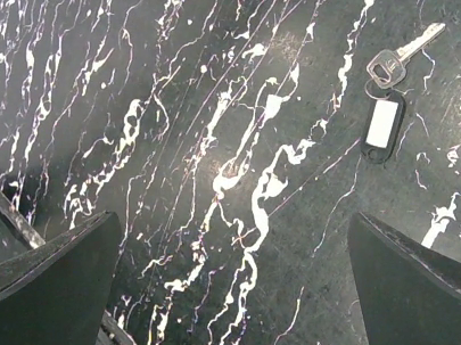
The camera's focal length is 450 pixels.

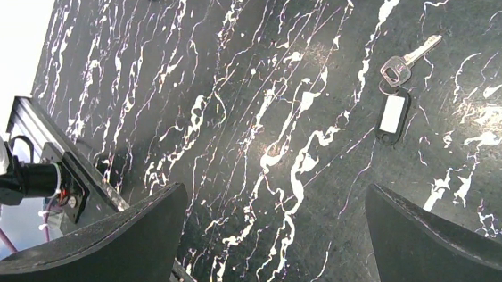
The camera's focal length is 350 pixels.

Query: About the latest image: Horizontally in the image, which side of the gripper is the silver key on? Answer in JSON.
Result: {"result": "right"}
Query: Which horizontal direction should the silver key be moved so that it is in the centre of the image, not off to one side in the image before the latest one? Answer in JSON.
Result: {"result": "left"}
